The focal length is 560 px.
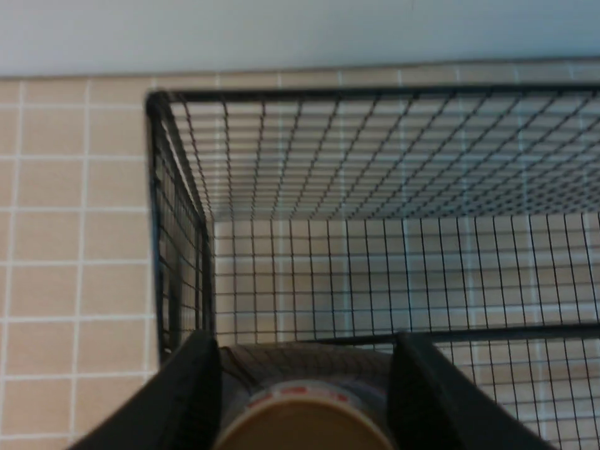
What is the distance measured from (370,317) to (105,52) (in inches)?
10.59

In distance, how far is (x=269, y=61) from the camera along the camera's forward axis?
1.428 ft

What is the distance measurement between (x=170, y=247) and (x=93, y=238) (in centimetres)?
20.7

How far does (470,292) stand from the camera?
1.390 ft

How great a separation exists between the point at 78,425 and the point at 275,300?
0.158m

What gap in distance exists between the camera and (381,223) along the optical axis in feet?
1.402

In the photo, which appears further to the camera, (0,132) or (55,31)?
(0,132)

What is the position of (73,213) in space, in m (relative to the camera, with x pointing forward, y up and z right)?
(0.408, 0.008, -0.164)

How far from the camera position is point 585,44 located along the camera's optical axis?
458mm

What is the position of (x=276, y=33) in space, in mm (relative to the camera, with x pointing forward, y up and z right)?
(396, 133, -16)

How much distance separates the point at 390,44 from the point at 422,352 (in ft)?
1.192

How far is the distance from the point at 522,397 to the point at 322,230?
189 millimetres

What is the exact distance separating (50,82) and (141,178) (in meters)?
0.102

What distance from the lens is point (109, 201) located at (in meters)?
0.413

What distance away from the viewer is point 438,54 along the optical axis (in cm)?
44.9

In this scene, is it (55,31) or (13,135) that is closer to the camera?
(55,31)

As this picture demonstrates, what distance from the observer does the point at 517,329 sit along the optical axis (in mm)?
420

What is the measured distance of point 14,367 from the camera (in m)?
0.384

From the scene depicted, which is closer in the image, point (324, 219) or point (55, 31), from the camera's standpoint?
point (55, 31)

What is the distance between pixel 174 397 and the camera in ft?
0.285

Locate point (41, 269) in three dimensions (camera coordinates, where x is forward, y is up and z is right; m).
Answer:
(0.399, -0.031, -0.182)
